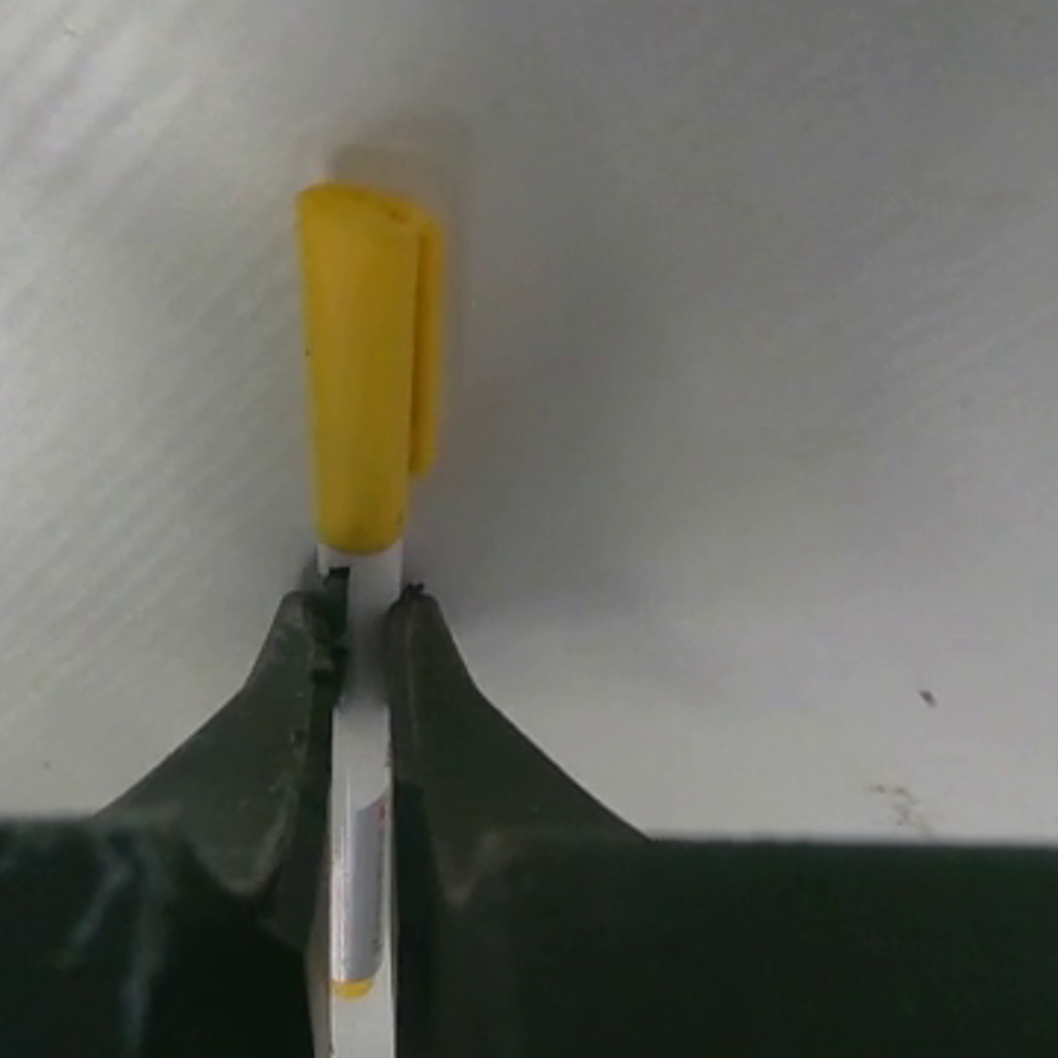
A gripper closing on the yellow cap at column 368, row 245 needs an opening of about 1.4 centimetres.
